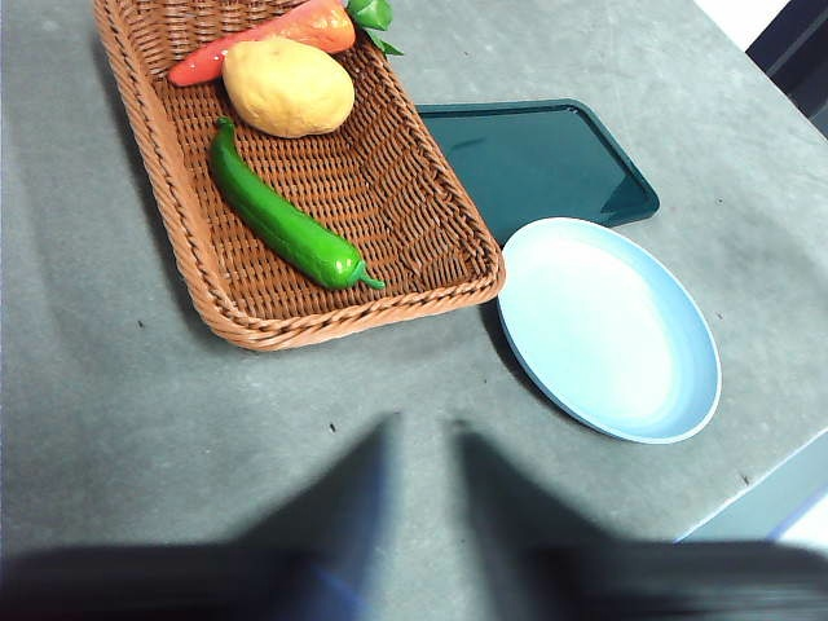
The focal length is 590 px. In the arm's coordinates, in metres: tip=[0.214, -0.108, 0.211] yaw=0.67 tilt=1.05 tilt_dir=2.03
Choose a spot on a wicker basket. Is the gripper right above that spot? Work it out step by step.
Wicker basket: pixel (193, 252)
Spot straight below the gripper: (282, 609)
Offset right in the picture ≈ -0.076 m
Offset up in the picture ≈ 0.143 m
Picture right, in the arm's axes = (cos(yaw), sin(yaw)) = (cos(0.67), sin(0.67)) = (0.784, 0.621)
Picture up, in the arm's axes = (-sin(yaw), cos(yaw)) = (-0.621, 0.784)
Move = offset right × picture right + offset up × picture up = -0.076 × (0.784, 0.621) + 0.143 × (-0.621, 0.784) = (-0.148, 0.065) m
New position = tip + move = (0.214, -0.108) + (-0.148, 0.065) = (0.066, -0.043) m
Distance to move = √((-0.148)² + 0.065²) = 0.162 m
Lined up (within 0.02 m)? 0.162 ≥ 0.02, so no
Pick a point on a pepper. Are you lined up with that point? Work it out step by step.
Pepper: pixel (277, 223)
Spot straight below the gripper: (282, 609)
Offset right in the picture ≈ -0.039 m
Offset up in the picture ≈ 0.202 m
Picture right, in the arm's axes = (cos(yaw), sin(yaw)) = (cos(0.67), sin(0.67)) = (0.784, 0.621)
Picture up, in the arm's axes = (-sin(yaw), cos(yaw)) = (-0.621, 0.784)
Move = offset right × picture right + offset up × picture up = -0.039 × (0.784, 0.621) + 0.202 × (-0.621, 0.784) = (-0.156, 0.134) m
New position = tip + move = (0.214, -0.108) + (-0.156, 0.134) = (0.058, 0.026) m
Distance to move = √((-0.156)² + 0.134²) = 0.206 m
Lined up (within 0.02 m)? 0.206 ≥ 0.02, so no
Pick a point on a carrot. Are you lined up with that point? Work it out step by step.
Carrot: pixel (304, 25)
Spot straight below the gripper: (282, 609)
Offset right in the picture ≈ -0.048 m (measured in the arm's xy plane; from this camera angle, the point appears right of the landing spot)
Offset up in the picture ≈ 0.362 m
Picture right, in the arm's axes = (cos(yaw), sin(yaw)) = (cos(0.67), sin(0.67)) = (0.784, 0.621)
Picture up, in the arm's axes = (-sin(yaw), cos(yaw)) = (-0.621, 0.784)
Move = offset right × picture right + offset up × picture up = -0.048 × (0.784, 0.621) + 0.362 × (-0.621, 0.784) = (-0.262, 0.254) m
New position = tip + move = (0.214, -0.108) + (-0.262, 0.254) = (-0.048, 0.146) m
Distance to move = √((-0.262)² + 0.254²) = 0.365 m
Lined up (within 0.02 m)? 0.365 ≥ 0.02, so no
